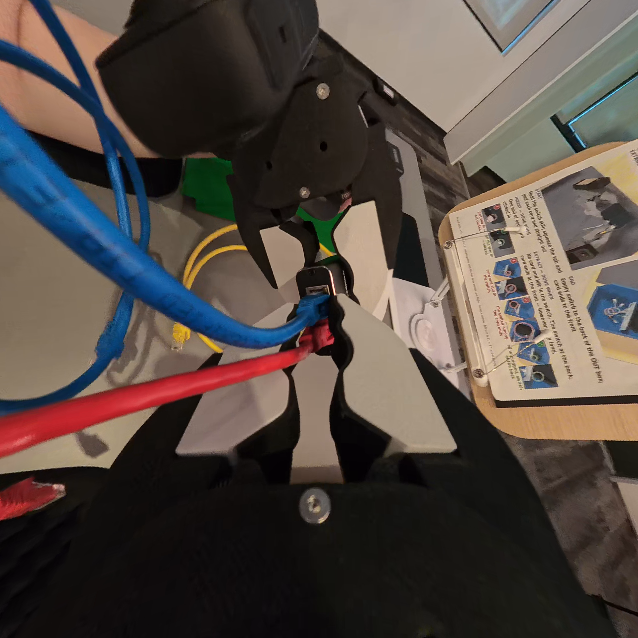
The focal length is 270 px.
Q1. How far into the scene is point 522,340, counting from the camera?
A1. About 33.3 centimeters

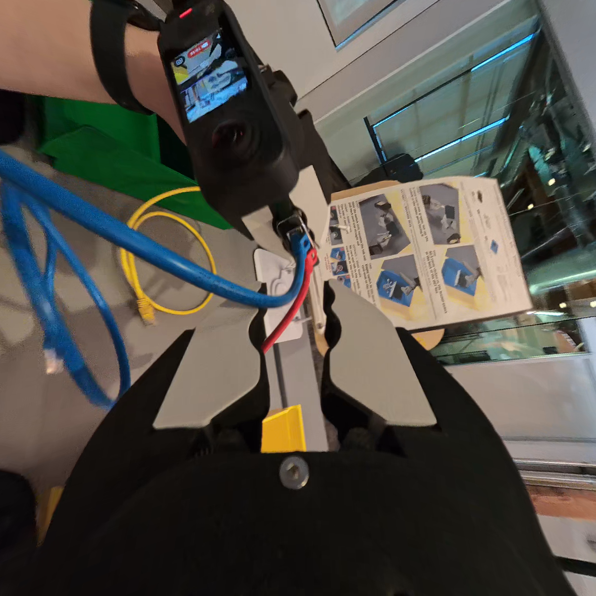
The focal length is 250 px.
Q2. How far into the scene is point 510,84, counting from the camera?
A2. About 365.9 centimeters

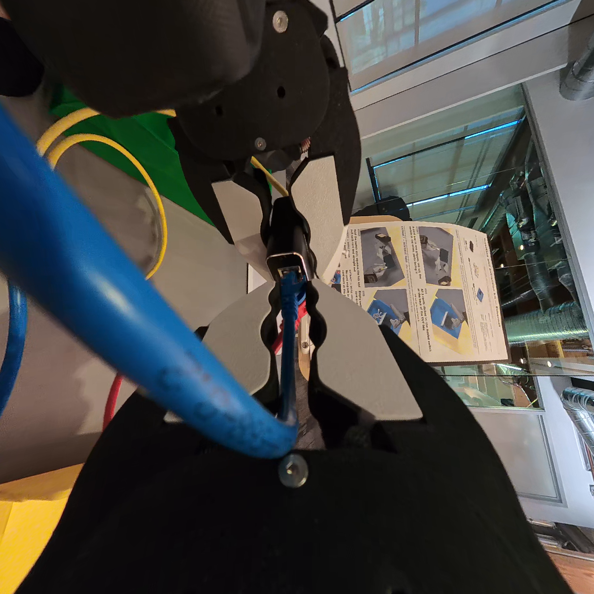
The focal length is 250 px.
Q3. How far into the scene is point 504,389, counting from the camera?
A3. About 334.1 centimeters

